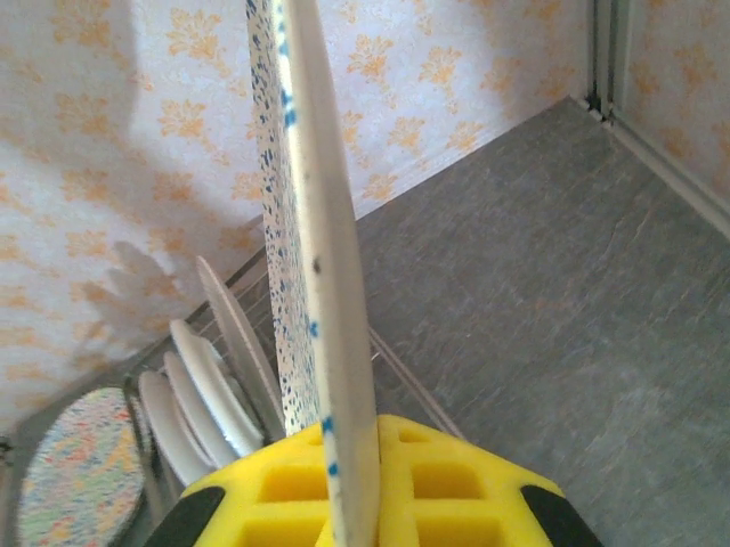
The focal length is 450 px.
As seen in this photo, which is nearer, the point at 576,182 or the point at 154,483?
the point at 576,182

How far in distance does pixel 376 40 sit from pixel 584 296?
374mm

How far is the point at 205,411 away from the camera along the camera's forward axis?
452mm

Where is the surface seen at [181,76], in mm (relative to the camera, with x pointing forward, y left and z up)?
(456, 193, 199)

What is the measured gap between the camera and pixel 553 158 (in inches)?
23.92

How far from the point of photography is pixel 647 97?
58.4cm

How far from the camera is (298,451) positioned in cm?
7.3

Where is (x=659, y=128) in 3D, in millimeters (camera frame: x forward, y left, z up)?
(591, -389, 190)

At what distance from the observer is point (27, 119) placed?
438mm

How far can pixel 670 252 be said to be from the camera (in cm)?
49.4

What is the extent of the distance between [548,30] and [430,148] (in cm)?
20.5

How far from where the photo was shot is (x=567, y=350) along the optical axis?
1.611 ft

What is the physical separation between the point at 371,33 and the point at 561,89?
0.312 m

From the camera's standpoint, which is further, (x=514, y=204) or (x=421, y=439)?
(x=514, y=204)

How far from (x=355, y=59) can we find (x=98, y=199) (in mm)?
347

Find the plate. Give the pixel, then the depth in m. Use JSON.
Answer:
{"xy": [310, 228], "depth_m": 0.056}

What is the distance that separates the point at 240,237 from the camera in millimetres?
650

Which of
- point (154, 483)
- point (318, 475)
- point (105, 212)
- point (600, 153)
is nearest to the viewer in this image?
point (318, 475)
